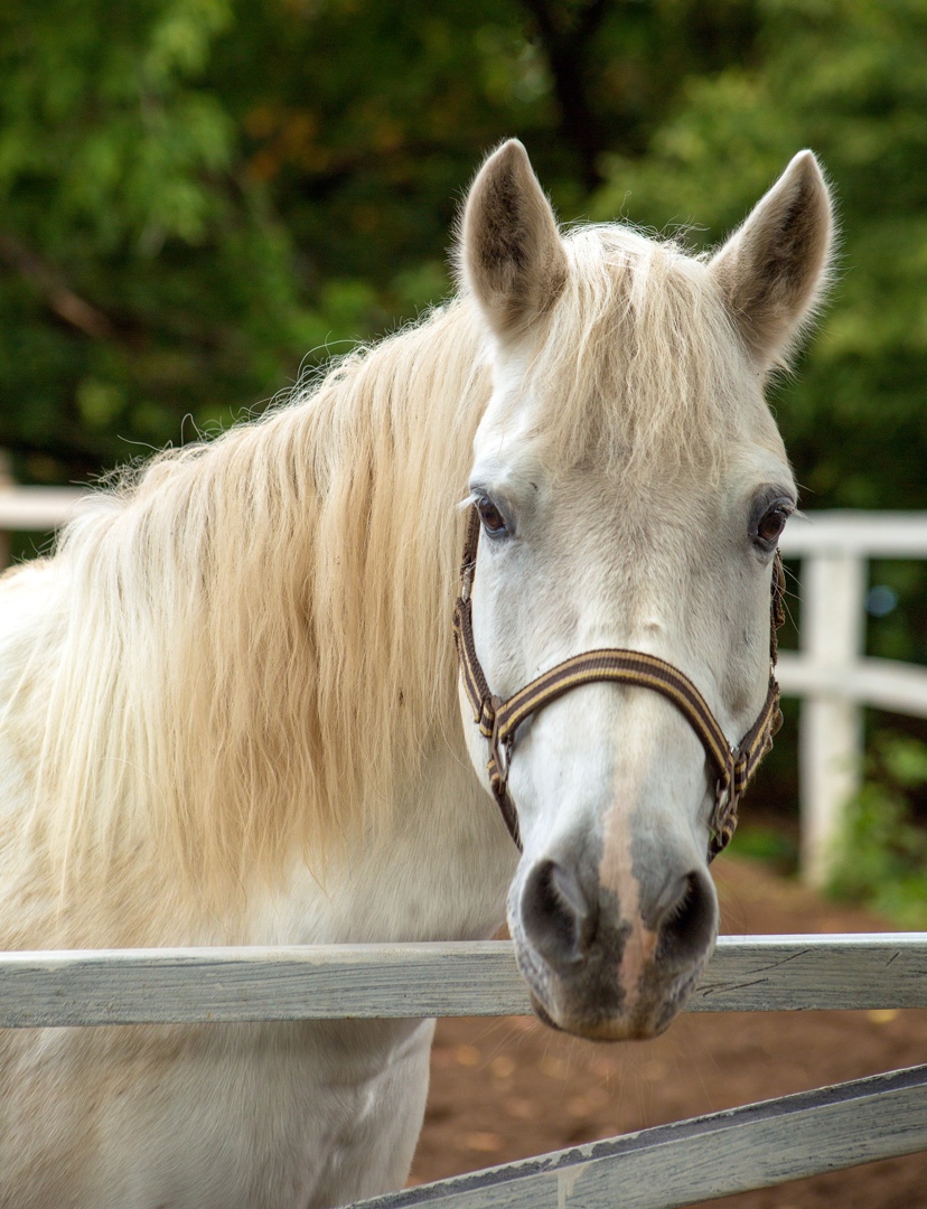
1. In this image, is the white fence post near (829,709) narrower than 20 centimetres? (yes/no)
yes
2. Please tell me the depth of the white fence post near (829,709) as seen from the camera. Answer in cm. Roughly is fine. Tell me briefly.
Around 406 centimetres.
